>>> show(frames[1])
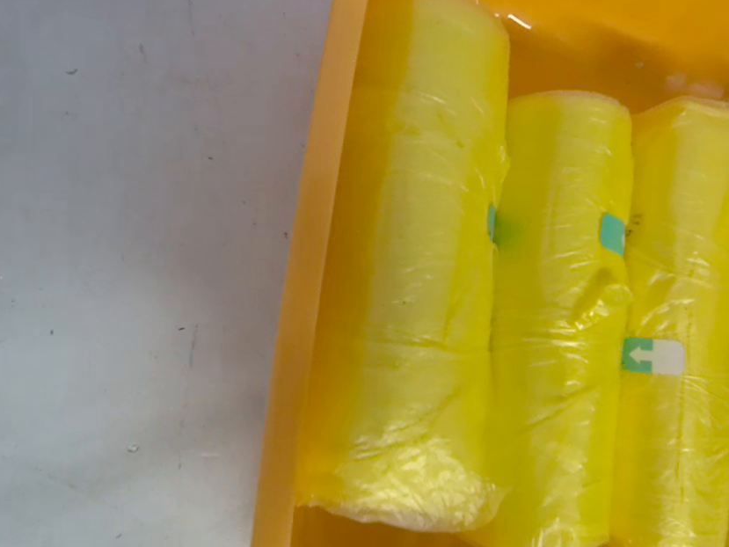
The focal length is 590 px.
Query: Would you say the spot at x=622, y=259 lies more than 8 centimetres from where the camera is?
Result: Yes.
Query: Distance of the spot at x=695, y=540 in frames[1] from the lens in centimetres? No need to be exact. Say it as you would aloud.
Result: Seventeen centimetres.
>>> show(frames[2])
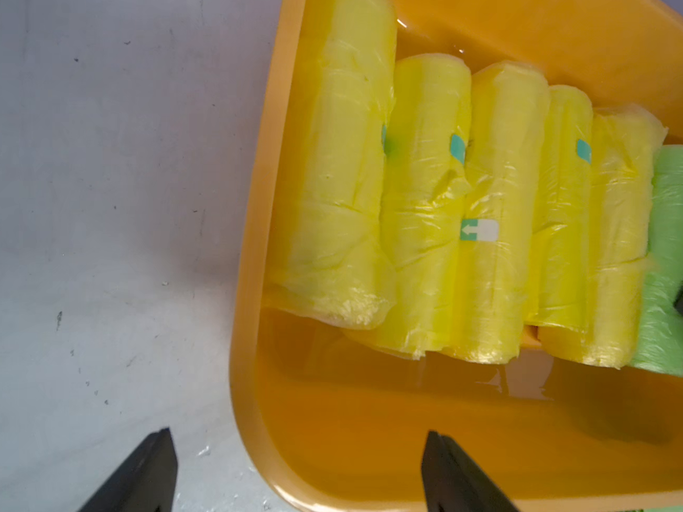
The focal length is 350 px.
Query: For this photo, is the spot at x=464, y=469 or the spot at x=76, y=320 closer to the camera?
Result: The spot at x=464, y=469.
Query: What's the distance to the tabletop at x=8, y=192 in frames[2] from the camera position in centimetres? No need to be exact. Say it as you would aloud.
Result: Thirteen centimetres.
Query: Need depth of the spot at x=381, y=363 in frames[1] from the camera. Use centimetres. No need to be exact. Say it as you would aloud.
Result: Fifteen centimetres.
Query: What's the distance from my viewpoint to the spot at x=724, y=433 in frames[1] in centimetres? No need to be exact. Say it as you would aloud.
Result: Eighteen centimetres.
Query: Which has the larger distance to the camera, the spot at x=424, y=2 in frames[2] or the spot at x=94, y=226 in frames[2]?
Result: The spot at x=424, y=2 in frames[2].
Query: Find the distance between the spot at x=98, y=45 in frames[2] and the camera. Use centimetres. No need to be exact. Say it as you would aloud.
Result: Fifteen centimetres.
